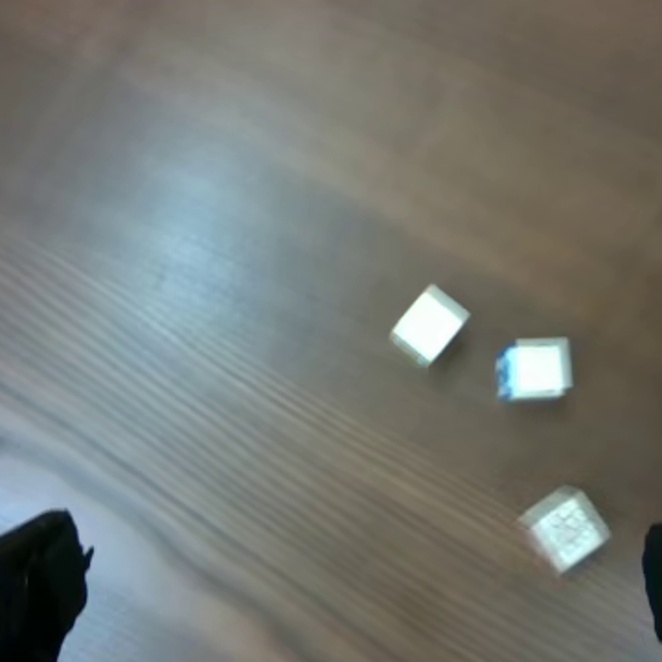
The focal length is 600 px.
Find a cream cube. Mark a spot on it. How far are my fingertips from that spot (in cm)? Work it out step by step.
Where the fingertips would meet: pixel (369, 543), depth ≈ 9.5 cm
Cream cube: pixel (429, 328), depth ≈ 34.0 cm
Ahead = object depth − fingertip depth = 34.0 − 9.5 = 24.5 cm
Right of the fingertips ≈ 3.2 cm
Down from the fingertips ≈ -3.6 cm
Straight-line distance = √(ahead² + right² + down²) = √(24.5² + 3.2² + (-3.6)²) = 25.0 cm
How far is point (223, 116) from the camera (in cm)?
38.9
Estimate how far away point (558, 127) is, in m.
0.398
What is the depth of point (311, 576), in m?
0.342
